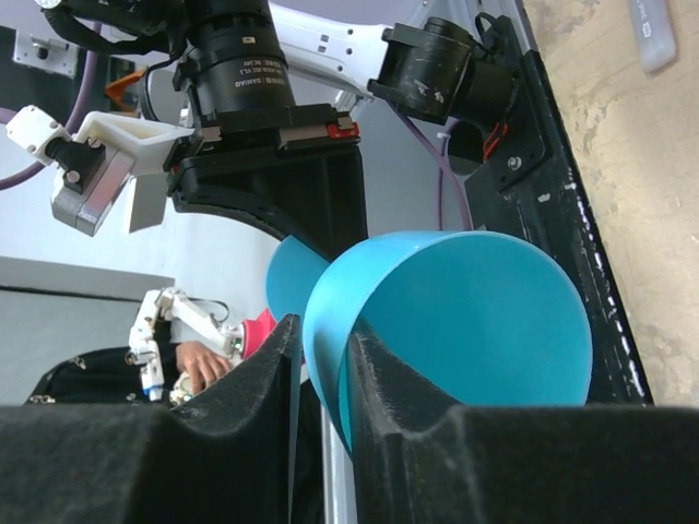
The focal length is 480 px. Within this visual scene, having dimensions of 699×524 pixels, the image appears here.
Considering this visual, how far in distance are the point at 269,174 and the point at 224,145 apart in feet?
0.090

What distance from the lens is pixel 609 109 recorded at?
0.405 metres

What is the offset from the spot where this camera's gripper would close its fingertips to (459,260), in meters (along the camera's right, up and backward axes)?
(0.045, 0.018, -0.013)

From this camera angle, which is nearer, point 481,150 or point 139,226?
point 481,150

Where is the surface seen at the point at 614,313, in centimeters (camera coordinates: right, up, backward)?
(20.4, -4.0, -37.2)

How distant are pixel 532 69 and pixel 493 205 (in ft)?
0.464

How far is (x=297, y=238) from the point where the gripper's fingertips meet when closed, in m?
0.130

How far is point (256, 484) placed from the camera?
0.067 metres

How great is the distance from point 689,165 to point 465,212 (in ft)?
0.758

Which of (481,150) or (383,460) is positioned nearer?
(383,460)

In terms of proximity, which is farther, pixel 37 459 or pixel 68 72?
pixel 68 72

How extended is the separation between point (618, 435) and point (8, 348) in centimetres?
298.4

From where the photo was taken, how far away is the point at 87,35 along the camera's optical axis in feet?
0.806

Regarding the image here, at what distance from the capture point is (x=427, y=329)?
171 millimetres

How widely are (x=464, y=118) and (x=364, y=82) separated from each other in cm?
11.5

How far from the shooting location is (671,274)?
0.341 meters

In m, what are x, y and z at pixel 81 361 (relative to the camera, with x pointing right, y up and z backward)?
(-0.601, -0.224, -1.025)

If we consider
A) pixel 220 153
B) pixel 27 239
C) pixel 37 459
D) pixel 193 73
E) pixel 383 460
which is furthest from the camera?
pixel 27 239

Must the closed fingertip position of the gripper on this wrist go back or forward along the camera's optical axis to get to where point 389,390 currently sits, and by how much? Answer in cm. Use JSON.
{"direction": "back", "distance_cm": 6.4}

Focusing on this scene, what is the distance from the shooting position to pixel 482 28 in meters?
0.563

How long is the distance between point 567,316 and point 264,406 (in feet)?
0.381

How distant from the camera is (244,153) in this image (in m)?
0.244

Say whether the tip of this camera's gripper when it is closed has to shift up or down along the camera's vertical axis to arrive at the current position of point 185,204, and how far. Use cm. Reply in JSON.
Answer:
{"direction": "up", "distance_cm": 4.9}

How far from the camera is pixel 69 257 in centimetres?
237.5

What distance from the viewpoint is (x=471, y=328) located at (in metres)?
0.168

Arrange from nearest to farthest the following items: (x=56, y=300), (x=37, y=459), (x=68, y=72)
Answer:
(x=37, y=459), (x=68, y=72), (x=56, y=300)

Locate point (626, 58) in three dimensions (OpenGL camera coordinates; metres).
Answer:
(0.226, 0.167, -0.398)
